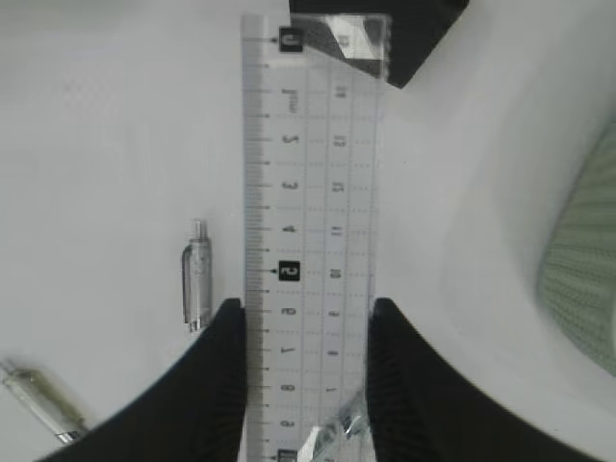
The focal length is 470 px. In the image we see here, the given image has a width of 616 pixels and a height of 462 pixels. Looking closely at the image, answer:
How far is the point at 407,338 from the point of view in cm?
9.4

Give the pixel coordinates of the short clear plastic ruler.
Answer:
(310, 241)

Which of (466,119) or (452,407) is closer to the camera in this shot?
(452,407)

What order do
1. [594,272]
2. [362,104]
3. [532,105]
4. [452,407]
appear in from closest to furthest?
[452,407], [362,104], [594,272], [532,105]

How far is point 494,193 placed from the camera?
0.898ft

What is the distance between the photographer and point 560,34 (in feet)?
0.888

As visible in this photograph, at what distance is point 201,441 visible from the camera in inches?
2.57

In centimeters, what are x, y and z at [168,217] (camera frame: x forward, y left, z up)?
(27.5, 8.2, -0.3)

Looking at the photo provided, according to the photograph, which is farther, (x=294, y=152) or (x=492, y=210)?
(x=492, y=210)

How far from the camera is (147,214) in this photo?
0.903 feet

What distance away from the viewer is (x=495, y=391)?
0.276 meters

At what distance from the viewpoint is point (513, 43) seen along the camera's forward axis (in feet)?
0.889

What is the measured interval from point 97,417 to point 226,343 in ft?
0.768

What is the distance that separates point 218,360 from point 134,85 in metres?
0.228

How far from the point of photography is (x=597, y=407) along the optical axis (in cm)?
27.6

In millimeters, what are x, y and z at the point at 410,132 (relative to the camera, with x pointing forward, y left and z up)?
(273, -58, 46)

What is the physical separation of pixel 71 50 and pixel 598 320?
300mm

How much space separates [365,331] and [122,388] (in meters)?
0.223
